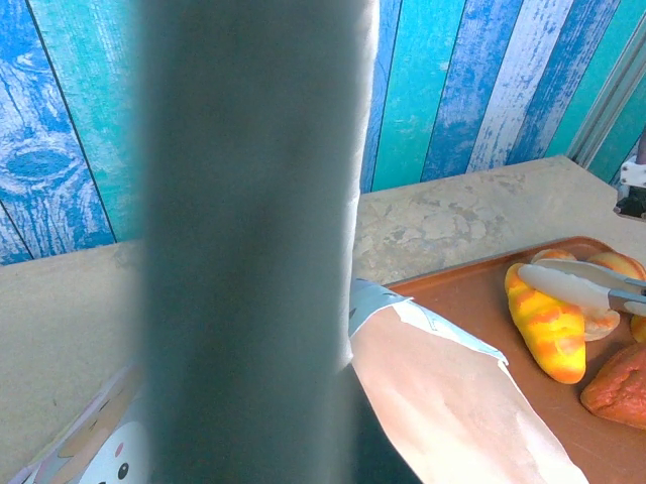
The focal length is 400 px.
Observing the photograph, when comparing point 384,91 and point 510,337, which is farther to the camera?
point 384,91

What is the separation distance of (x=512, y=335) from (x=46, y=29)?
55.1 cm

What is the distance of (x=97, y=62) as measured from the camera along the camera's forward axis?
0.38 metres

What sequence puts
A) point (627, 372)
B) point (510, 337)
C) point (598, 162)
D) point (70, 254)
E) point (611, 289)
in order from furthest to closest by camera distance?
point (598, 162) > point (70, 254) > point (510, 337) > point (627, 372) > point (611, 289)

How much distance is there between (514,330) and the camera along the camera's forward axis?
1.430ft

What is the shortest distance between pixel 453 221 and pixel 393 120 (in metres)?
0.17

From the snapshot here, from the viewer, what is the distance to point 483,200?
0.62 metres

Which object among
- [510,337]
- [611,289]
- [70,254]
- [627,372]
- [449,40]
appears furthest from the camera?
[449,40]

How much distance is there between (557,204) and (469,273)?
0.840 ft

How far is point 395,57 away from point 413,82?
4.9 cm

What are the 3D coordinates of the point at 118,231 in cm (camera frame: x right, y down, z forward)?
(-26.7, -1.4, 50.7)

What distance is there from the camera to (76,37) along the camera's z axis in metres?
0.37

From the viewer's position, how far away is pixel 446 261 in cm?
51.4

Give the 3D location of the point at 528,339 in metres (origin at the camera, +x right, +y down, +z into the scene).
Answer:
(0.210, 0.100, 0.404)

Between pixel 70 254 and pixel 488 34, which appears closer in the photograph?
pixel 70 254

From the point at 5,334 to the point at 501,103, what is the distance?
2.363 ft

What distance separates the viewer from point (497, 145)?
685 millimetres

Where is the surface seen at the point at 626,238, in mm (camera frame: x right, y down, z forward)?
(446, -6, 577)

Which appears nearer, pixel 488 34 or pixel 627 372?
pixel 627 372

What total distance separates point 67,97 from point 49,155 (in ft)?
0.23

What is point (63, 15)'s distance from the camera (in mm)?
352

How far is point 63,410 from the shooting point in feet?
1.12

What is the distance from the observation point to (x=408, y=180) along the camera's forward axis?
0.66 meters
